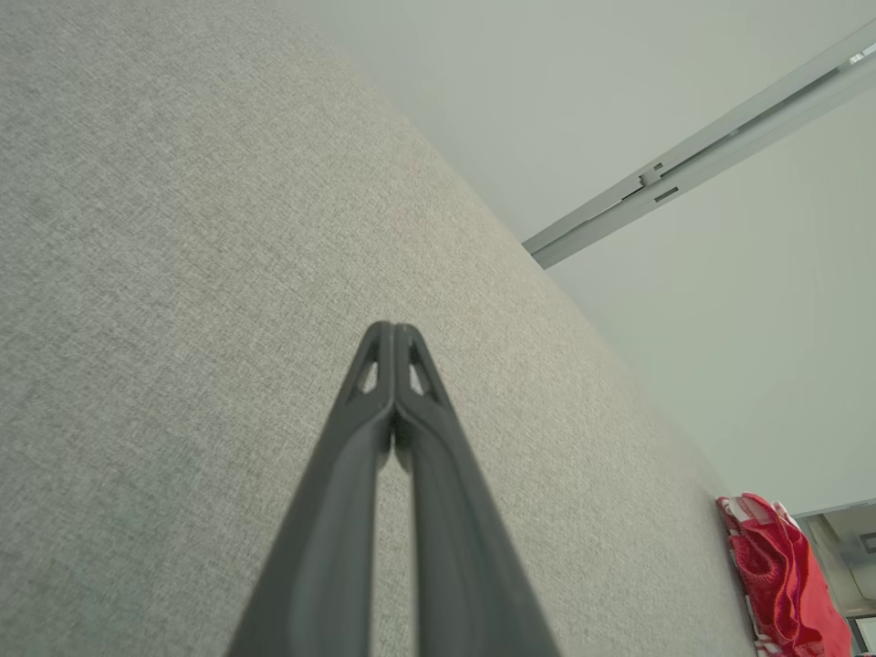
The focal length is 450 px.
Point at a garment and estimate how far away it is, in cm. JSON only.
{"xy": [780, 575], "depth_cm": 38.8}
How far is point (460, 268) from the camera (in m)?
0.302
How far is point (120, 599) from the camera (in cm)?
11.5
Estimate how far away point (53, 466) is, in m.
0.117
